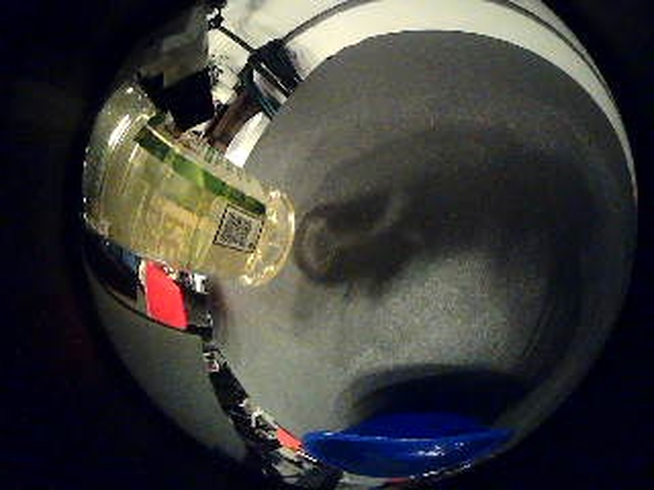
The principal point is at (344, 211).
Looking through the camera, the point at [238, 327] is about 152 mm away.
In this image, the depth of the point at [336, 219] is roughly 139 mm.
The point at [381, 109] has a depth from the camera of 166 mm.
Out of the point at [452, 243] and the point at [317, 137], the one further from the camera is the point at [317, 137].
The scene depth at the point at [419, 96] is 150 mm.
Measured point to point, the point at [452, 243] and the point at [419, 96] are 167 mm apart.
